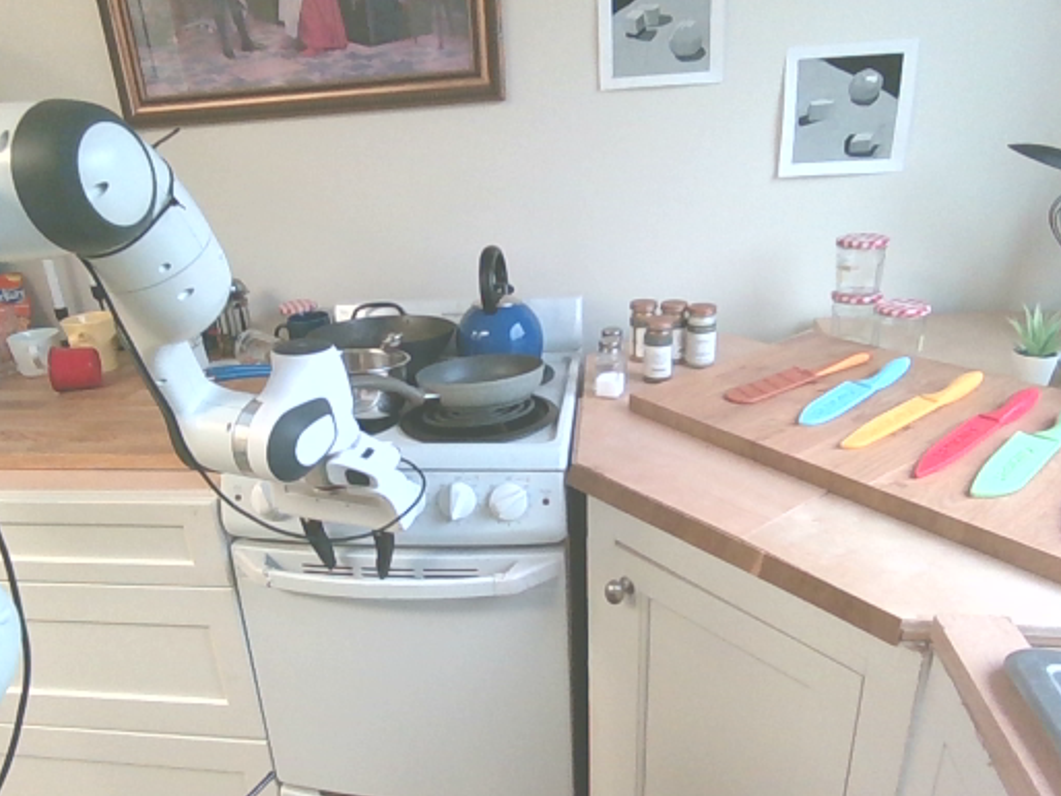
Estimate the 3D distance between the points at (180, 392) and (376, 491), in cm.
25.7
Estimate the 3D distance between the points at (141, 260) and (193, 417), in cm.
26.5
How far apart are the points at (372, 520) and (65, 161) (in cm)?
60.5
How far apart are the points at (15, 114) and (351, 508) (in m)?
0.606
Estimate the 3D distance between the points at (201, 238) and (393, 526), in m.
0.453
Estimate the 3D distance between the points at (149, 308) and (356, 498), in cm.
39.3
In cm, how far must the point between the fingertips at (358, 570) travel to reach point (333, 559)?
4.0
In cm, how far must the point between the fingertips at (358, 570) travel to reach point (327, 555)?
4.7
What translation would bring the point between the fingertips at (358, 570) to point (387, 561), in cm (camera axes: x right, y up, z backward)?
4.4, 1.7, 3.7
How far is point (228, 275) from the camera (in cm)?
74.0
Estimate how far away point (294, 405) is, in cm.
88.4
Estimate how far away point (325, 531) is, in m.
1.105
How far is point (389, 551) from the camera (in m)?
1.080
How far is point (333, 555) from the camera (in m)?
1.131
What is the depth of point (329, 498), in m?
1.038
